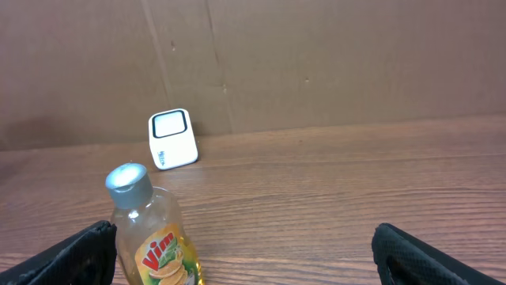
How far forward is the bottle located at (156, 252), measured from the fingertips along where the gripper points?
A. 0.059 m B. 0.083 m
B
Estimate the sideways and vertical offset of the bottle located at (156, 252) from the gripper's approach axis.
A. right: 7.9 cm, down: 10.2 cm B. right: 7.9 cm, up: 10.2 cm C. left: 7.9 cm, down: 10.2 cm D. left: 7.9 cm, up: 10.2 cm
C
